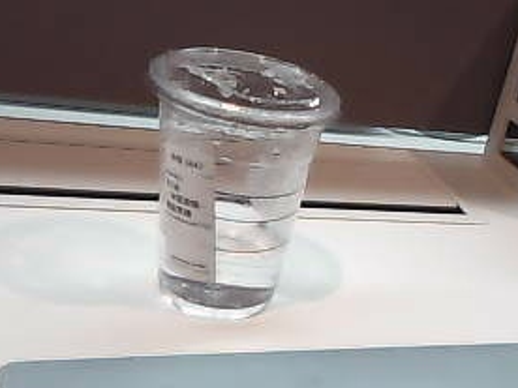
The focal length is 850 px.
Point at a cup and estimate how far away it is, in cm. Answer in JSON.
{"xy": [243, 115], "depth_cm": 38.9}
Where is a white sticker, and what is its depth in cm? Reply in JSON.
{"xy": [188, 162], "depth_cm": 40.7}
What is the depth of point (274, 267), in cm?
45.5
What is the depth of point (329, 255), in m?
0.547
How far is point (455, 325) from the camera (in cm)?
49.9
